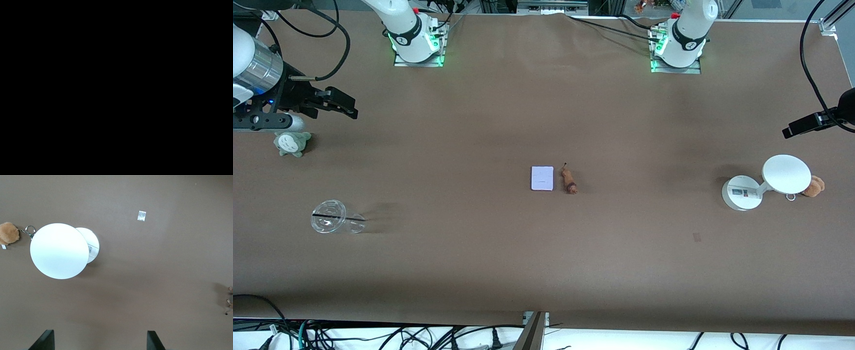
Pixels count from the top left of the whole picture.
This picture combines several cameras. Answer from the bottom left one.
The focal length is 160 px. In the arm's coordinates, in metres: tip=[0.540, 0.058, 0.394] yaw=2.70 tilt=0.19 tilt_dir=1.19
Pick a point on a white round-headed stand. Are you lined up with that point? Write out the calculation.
White round-headed stand: pixel (59, 251)
Going straight down, the gripper lands at: (106, 261)
Error right in the image: about -0.092 m
Error up in the image: about 0.064 m
Image right, in the arm's axes = (cos(yaw), sin(yaw)) = (cos(2.70), sin(2.70)) = (-0.904, 0.427)
Image up, in the arm's axes = (-sin(yaw), cos(yaw)) = (-0.427, -0.904)
Move = error right * image right + error up * image up = -0.092 * (-0.904, 0.427) + 0.064 * (-0.427, -0.904) = (0.056, -0.097) m
Target = tip + move = (0.540, 0.058) + (0.056, -0.097) = (0.596, -0.039) m
Distance to move = sqrt(0.056^2 + (-0.097)^2) = 0.112 m
Lined up (within 0.02 m)? 0.112 >= 0.02, so no
